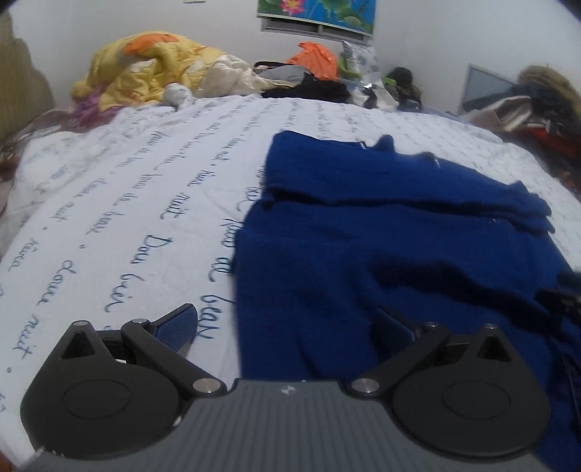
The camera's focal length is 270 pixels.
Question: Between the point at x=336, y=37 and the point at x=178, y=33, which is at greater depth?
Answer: point at x=336, y=37

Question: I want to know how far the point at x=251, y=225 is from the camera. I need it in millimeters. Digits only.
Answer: 216

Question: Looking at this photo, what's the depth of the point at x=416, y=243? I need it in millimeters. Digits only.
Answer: 214

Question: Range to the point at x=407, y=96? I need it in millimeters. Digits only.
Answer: 1022

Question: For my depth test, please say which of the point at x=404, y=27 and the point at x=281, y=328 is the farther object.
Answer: point at x=404, y=27

